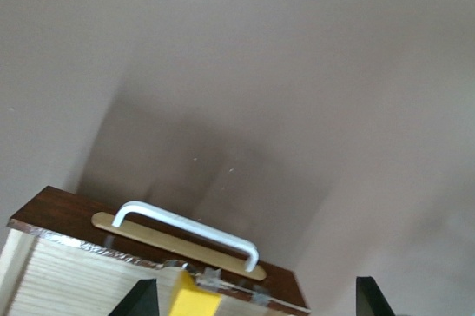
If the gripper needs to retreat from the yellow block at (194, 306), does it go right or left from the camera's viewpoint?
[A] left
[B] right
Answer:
B
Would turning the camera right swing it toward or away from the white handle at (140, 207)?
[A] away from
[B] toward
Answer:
A
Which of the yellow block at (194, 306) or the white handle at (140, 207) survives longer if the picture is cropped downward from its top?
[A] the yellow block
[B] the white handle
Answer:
A
